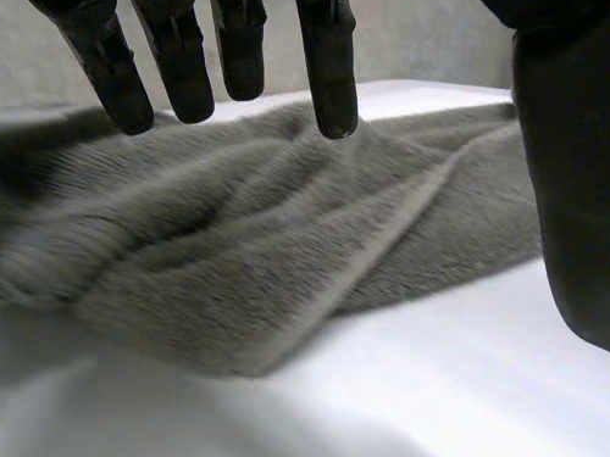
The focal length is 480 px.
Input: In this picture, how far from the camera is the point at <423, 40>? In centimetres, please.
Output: About 107.5 cm.
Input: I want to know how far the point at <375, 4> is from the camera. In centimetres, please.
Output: About 95.9 cm.
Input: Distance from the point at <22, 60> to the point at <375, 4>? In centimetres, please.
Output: About 64.0 cm.
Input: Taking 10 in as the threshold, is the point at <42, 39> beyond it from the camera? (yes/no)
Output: Yes.
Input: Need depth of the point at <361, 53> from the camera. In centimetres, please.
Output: About 97.3 cm.
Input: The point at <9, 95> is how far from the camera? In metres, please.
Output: About 0.631 m.
